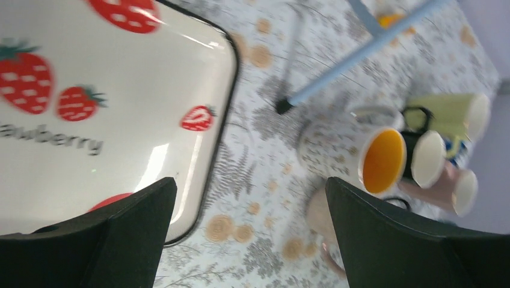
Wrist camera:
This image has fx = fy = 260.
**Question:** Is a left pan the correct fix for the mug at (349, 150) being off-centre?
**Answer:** no

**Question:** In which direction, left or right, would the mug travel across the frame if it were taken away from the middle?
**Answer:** right

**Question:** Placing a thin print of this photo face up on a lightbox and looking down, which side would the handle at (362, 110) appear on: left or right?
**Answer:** right

